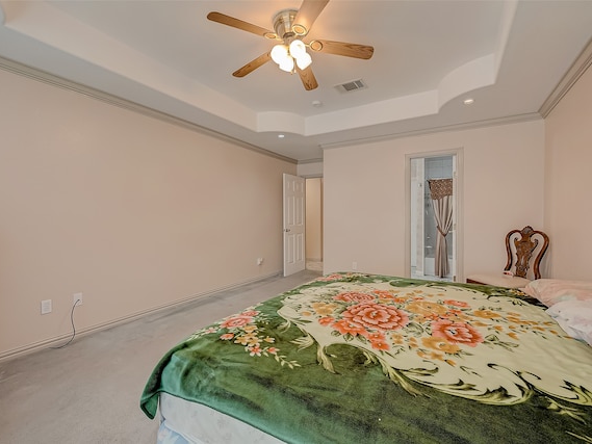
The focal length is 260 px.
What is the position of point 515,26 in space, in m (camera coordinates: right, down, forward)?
(1.45, -1.29, 1.65)

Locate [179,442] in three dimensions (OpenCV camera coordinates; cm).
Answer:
(-46, 88, 107)

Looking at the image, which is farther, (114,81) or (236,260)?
(236,260)

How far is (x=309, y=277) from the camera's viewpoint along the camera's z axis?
495 centimetres

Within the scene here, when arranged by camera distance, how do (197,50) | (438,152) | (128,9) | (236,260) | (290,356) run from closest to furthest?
(290,356), (128,9), (197,50), (438,152), (236,260)

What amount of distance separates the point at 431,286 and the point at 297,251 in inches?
142

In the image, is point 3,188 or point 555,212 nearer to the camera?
point 3,188

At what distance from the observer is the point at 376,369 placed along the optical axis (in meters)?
0.94

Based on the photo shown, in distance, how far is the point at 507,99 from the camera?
2.64 m

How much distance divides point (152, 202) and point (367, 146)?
313 cm

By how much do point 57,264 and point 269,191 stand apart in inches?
125

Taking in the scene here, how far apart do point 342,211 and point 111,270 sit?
3.16 m

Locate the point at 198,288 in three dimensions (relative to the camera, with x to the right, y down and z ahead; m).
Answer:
(-1.35, 0.93, 3.71)

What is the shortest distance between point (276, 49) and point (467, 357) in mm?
2132

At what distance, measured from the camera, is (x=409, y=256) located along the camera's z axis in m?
3.78

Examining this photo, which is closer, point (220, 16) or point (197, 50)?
point (220, 16)

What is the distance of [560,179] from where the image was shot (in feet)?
8.30

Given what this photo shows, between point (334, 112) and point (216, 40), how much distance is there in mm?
1889

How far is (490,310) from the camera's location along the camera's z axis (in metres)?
1.44

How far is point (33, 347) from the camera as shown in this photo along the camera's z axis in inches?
92.7

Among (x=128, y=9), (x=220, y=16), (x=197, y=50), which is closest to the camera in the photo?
(x=220, y=16)

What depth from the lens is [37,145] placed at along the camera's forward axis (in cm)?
238

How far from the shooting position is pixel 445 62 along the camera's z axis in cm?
249
